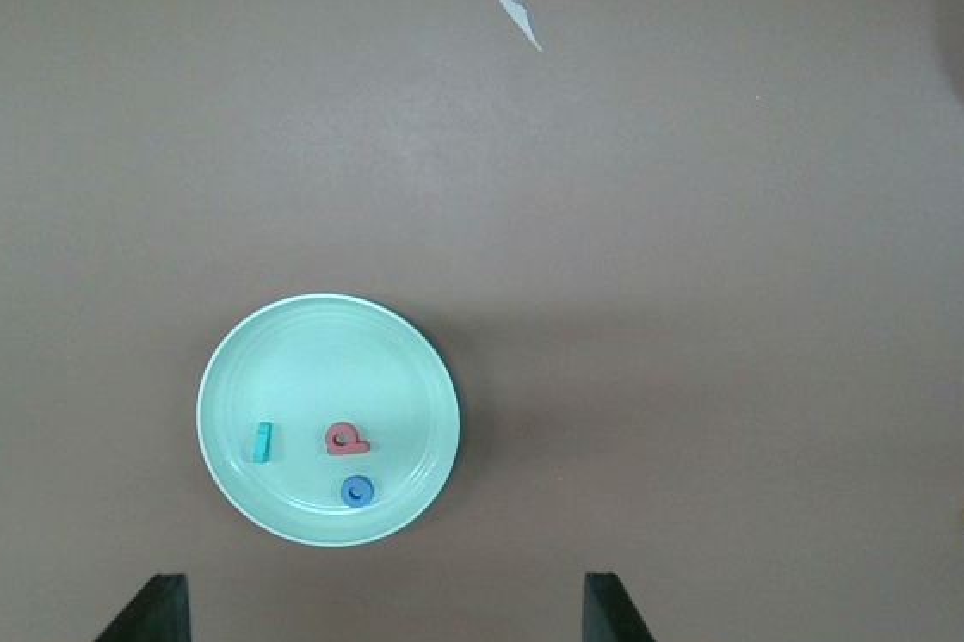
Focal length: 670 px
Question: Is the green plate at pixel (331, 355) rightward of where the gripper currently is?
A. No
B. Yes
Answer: A. No

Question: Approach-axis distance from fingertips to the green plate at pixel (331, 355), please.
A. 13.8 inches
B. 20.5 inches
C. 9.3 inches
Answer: A. 13.8 inches

